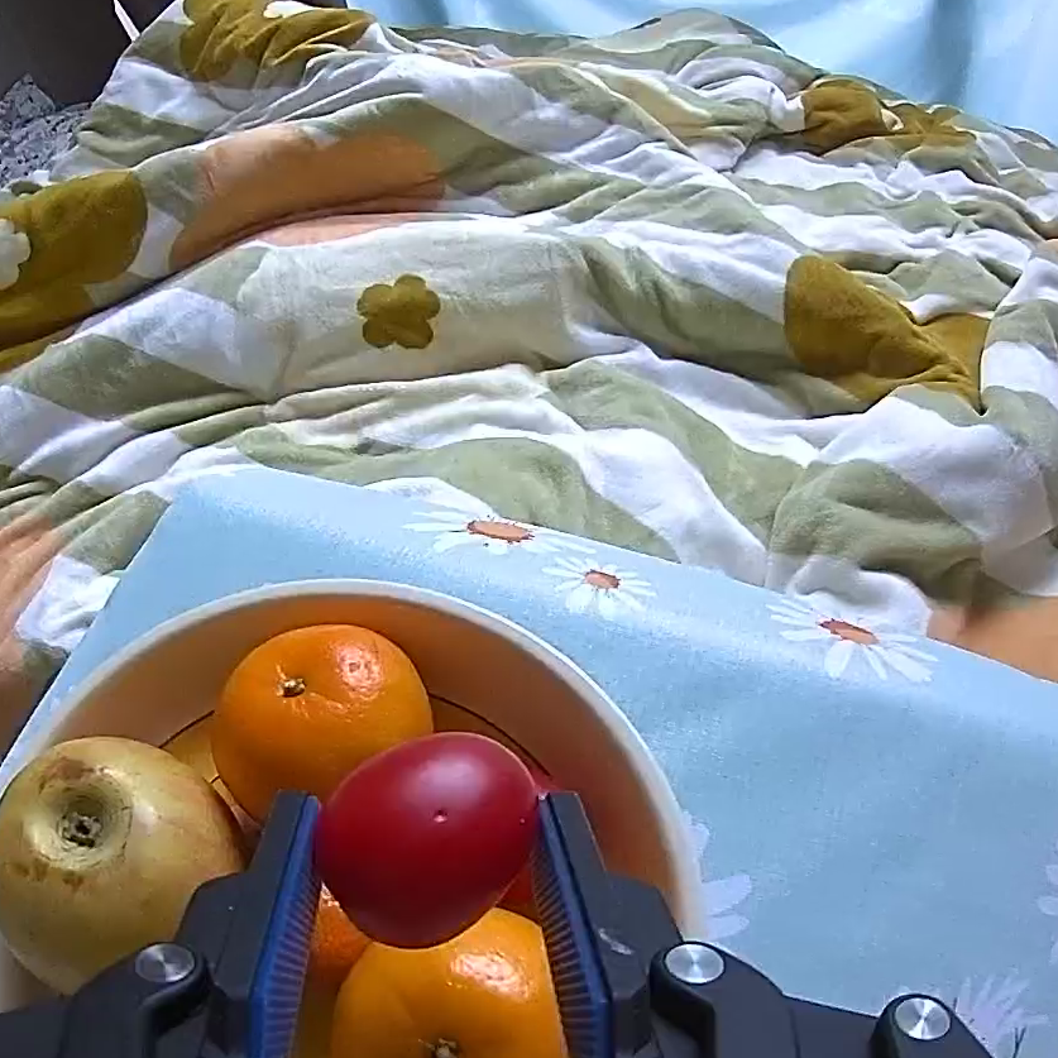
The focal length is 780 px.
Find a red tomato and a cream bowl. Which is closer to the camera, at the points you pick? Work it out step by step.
Red tomato: at (426, 837), depth: about 10.6 cm
Cream bowl: at (116, 689), depth: about 22.2 cm
Compare the depths: 10.6 < 22.2
Answer: red tomato
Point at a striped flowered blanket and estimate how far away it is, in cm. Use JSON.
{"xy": [546, 291], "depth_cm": 54.7}
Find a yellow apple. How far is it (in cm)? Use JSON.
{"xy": [97, 853], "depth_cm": 16.2}
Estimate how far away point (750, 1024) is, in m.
0.067
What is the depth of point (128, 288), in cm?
66.9
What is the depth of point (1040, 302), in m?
0.426
